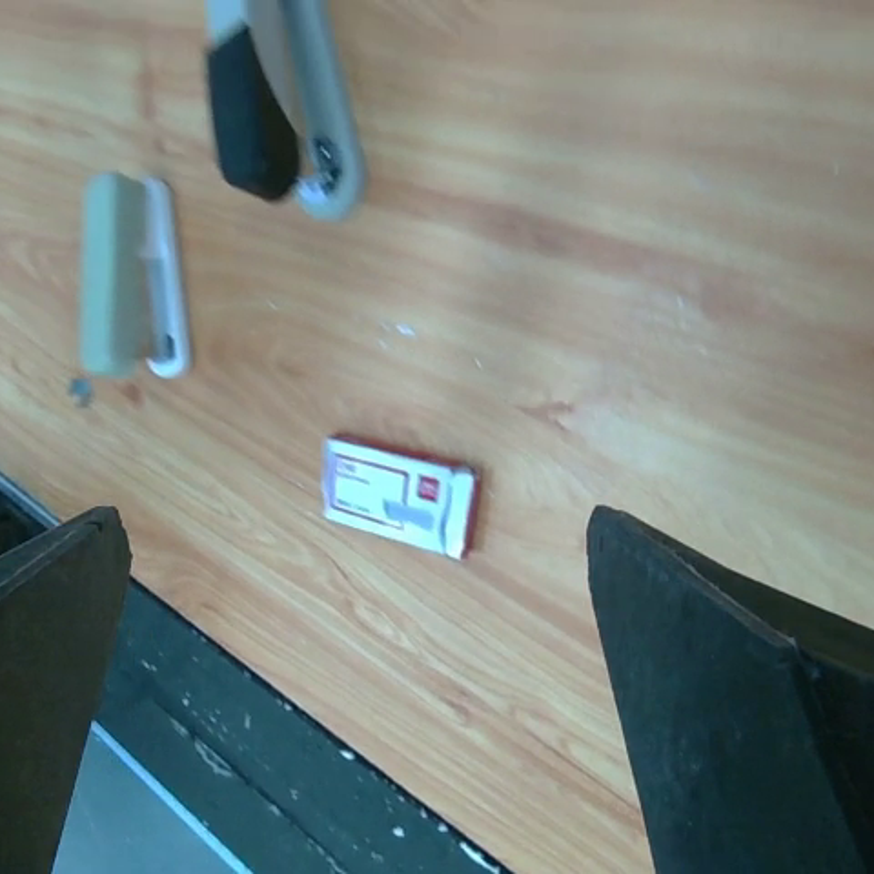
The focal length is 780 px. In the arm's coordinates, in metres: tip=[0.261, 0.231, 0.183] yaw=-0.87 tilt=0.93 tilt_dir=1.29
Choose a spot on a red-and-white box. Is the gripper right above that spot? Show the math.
Red-and-white box: at (399, 496)
Spot straight below the gripper: (632, 423)
Offset right in the image ≈ -0.096 m
Offset up in the image ≈ -0.038 m
Image right, in the arm's axes = (cos(yaw), sin(yaw)) = (cos(-0.87), sin(-0.87)) = (0.645, -0.764)
Image up, in the arm's axes = (-sin(yaw), cos(yaw)) = (0.764, 0.645)
Move = offset right × image right + offset up × image up = -0.096 × (0.645, -0.764) + (-0.038) × (0.764, 0.645) = (-0.091, 0.049) m
New position = tip + move = (0.261, 0.231) + (-0.091, 0.049) = (0.170, 0.280) m
Length of the move = √((-0.091)² + 0.049²) = 0.103 m
Lined up (within 0.02 m)? 0.103 ≥ 0.02, so no
